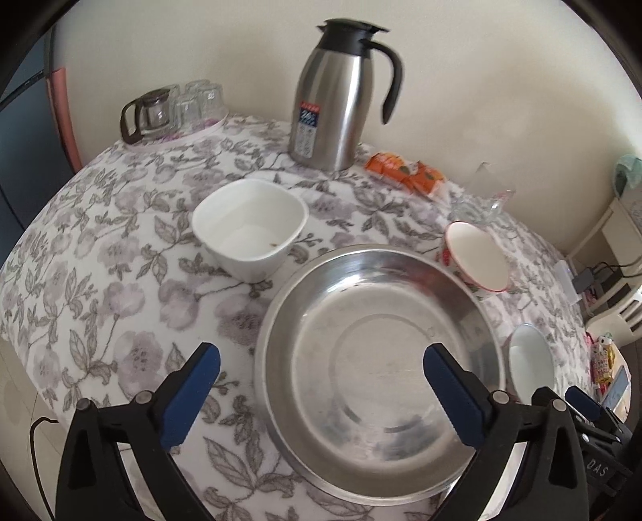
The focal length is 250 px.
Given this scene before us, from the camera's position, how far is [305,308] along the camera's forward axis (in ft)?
0.72

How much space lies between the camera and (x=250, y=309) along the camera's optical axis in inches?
9.62

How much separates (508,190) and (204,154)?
54.7 centimetres

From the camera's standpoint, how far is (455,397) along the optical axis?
74mm

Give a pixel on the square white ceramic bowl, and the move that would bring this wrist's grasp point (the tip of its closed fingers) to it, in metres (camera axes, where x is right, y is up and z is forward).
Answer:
(251,228), offset (-0.087, 0.095, 0.169)

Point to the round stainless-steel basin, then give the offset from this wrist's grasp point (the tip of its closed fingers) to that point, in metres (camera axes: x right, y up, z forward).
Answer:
(381, 368), offset (0.056, -0.049, 0.076)

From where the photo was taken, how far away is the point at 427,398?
195 millimetres

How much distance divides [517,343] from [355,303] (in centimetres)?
23.4

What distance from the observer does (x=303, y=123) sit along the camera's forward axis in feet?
1.12

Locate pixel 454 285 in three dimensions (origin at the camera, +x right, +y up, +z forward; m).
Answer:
(0.142, -0.010, 0.232)

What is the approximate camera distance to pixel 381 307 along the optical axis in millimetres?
238

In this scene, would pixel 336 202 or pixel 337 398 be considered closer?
pixel 337 398

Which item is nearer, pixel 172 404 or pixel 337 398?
pixel 172 404

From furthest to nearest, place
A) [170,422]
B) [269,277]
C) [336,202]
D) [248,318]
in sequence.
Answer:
[336,202] → [269,277] → [248,318] → [170,422]

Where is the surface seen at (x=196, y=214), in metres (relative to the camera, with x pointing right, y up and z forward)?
(-0.125, 0.062, 0.221)

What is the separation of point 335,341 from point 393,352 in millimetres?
57

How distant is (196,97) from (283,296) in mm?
496

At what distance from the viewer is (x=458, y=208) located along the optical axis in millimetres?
397

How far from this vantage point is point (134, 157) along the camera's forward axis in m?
0.36
